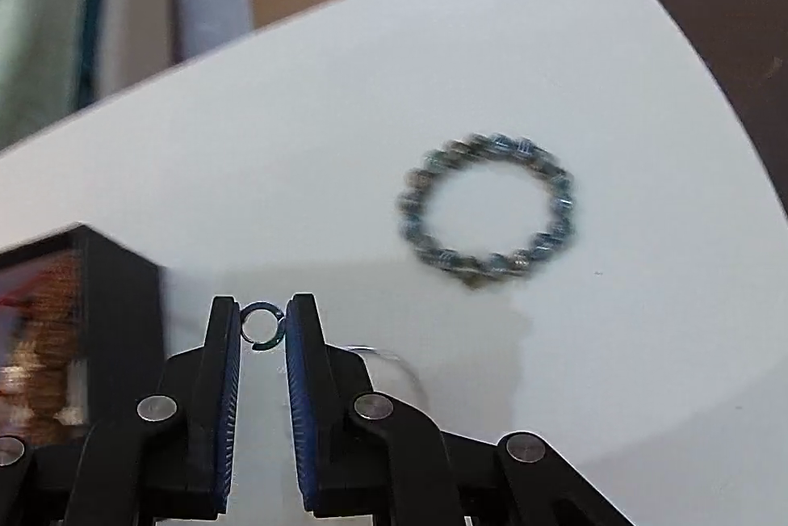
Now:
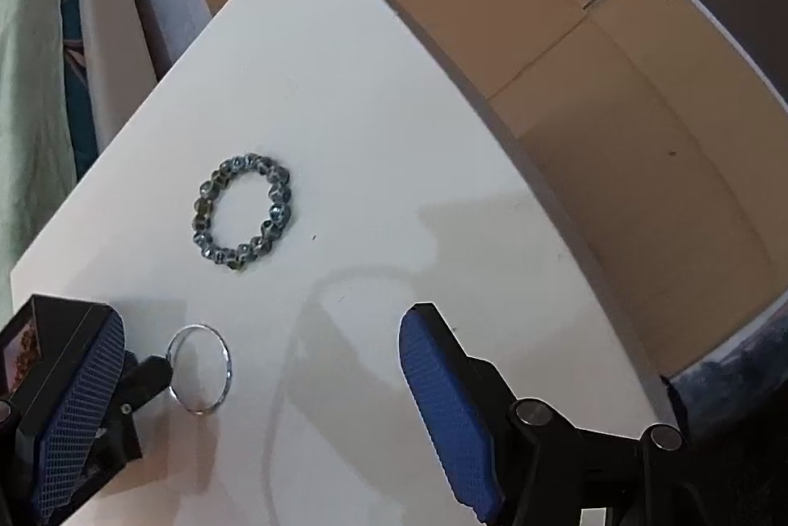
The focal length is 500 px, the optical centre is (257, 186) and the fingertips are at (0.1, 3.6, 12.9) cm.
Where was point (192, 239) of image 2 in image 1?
[397, 222]
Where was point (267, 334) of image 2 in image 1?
[514, 385]
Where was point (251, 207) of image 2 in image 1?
[506, 208]
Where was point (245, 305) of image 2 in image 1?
[476, 334]
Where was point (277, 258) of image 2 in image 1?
[536, 285]
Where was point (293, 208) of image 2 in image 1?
[573, 228]
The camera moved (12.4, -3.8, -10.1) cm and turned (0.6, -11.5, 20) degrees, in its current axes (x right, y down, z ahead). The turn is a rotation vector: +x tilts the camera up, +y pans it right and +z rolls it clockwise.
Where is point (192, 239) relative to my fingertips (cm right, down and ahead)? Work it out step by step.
In image 1: (397, 222)
Lens distortion: small
Without the rotation = (397, 222) rotated by (-0.6, 11.5, -20) degrees = (517, 158)
Shift in x = 517 - 192 = 325 px
Pixels from centre = 517 - 257 = 260 px
Depth = (focal length * move right - pixels from centre * move ahead) / shift = (500 * 12.4 - 260 * (-10.1)) / 325 = (6200 - (-2626)) / 325 = 8826 / 325 = 27.2 cm
Right of the camera = (x - centre x) * depth / focal length = (192 - 257) * 27.2 / 500 = -3.5 cm
Down from the camera = (y - centre y) * depth / focal length = (239 - 186) * 27.2 / 500 = 2.9 cm
From the fingertips = (right, down, depth) - fingertips = (-3.5, 2.9, 27.2) - (0.1, 3.6, 12.9) = (-3.6, -0.7, 14.3) cm
Between the fingers? no
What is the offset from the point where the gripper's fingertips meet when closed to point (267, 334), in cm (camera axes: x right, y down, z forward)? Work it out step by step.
In image 1: (514, 385)
Lens distortion: large, but it has little effect on this depth
Without the rotation = (514, 385) rotated by (-0.6, 11.5, -20) degrees = (723, 287)
Shift in x = 723 - 267 = 456 px
Pixels from centre = 723 - 257 = 466 px
Depth = (focal length * move right - pixels from centre * move ahead) / shift = (500 * 12.4 - 466 * (-10.1)) / 456 = (6200 - (-4706.6)) / 456 = 10906.6 / 456 = 23.9 cm
Right of the camera ≈ 0.5 cm
Down from the camera ≈ 7.3 cm
From the fingertips = (right, down, depth) - fingertips = (0.5, 7.3, 23.9) - (0.1, 3.6, 12.9) = (0.4, 3.7, 11.0) cm
Between the fingers? no
